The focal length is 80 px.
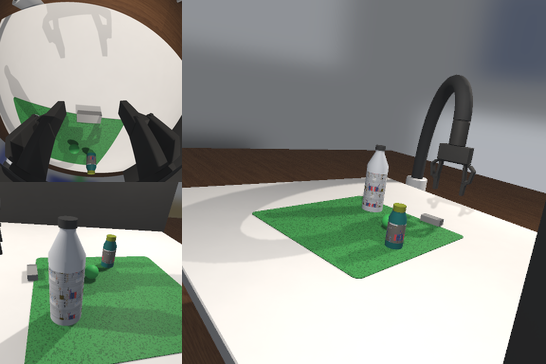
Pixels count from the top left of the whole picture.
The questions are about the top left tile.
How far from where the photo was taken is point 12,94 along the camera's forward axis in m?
0.192

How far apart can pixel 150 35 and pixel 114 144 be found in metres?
0.383

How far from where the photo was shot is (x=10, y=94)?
7.62 inches

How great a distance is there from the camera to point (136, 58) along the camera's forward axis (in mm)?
158

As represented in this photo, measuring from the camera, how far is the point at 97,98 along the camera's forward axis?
0.193 meters

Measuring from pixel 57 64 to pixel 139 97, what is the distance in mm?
227

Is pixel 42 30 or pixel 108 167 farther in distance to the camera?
pixel 108 167

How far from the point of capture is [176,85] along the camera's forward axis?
0.176 m

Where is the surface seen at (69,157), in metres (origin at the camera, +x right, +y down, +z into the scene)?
(-0.113, 0.348, 0.307)

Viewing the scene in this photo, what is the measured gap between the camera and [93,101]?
195mm

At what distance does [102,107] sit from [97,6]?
26.2cm

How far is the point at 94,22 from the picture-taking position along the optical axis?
0.132m

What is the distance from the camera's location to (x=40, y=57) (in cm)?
15.8

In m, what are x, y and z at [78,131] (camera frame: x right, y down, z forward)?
(-0.039, 0.128, 0.229)

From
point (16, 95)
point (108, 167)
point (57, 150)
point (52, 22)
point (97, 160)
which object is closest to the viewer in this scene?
point (52, 22)

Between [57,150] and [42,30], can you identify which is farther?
[57,150]

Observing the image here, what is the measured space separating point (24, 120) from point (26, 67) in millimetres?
213
